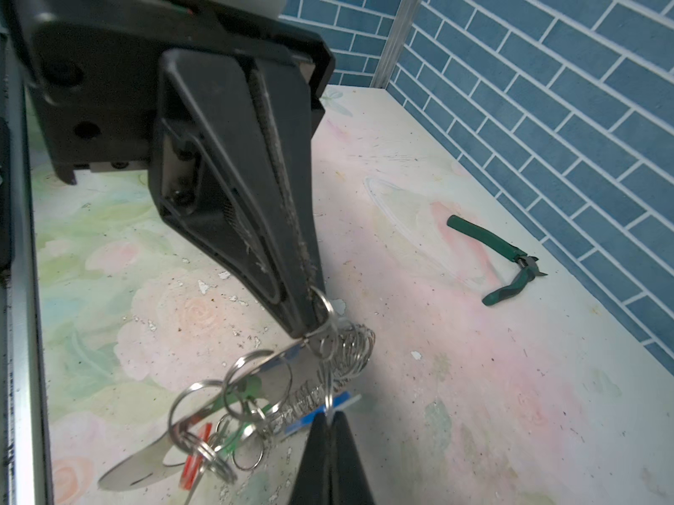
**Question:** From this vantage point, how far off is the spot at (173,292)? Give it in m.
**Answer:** Close to 0.267 meters.

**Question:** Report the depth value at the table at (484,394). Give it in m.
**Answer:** The camera is 0.317 meters from the table at (484,394).

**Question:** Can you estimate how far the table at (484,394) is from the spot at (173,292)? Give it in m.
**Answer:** Straight line: 0.342 meters.

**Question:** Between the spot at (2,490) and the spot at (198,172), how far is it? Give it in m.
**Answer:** It comes to 0.234 meters.

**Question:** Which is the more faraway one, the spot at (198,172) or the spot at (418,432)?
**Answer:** The spot at (418,432).

